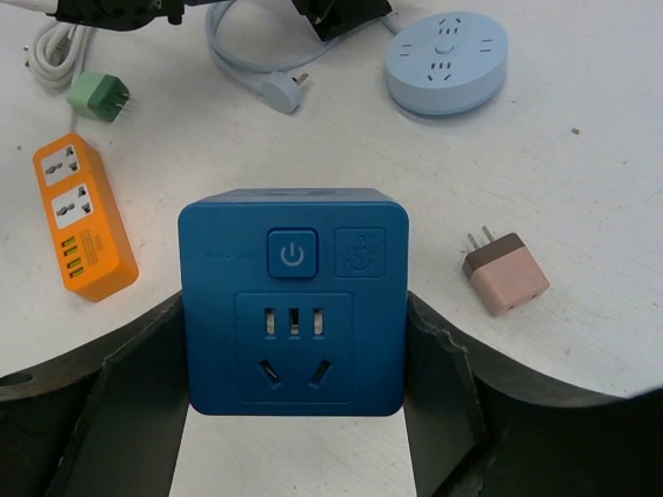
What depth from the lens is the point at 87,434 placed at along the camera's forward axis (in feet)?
0.240

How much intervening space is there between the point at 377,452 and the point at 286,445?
6.3 centimetres

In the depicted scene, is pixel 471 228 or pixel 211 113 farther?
pixel 211 113

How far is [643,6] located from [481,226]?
266mm

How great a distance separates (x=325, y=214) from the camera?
4.52 inches

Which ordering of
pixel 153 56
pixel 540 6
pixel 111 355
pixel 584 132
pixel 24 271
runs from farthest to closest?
pixel 153 56 > pixel 540 6 > pixel 24 271 > pixel 584 132 > pixel 111 355

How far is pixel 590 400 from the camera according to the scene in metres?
0.065

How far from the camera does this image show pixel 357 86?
430 millimetres

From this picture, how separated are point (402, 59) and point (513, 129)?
111 mm

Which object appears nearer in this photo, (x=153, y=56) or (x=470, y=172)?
(x=470, y=172)

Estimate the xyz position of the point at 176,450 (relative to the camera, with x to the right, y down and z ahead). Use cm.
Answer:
(-4.1, 5.4, 12.0)

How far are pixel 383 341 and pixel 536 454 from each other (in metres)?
0.065

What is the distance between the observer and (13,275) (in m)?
0.407

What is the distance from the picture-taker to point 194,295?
0.387ft

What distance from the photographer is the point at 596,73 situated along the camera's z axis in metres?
0.397

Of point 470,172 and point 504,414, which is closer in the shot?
point 504,414

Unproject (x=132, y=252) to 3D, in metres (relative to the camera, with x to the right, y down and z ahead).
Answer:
(-0.174, 0.003, 0.396)

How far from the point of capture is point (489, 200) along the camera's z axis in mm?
366

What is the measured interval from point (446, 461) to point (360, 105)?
14.67 inches

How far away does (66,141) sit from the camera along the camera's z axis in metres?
0.418

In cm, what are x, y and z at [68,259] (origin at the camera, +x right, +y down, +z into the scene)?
(-21.4, 0.9, 36.7)

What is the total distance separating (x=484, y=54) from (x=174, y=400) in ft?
1.198

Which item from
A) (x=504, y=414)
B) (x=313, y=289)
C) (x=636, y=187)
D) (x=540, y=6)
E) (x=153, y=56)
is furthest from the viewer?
(x=153, y=56)
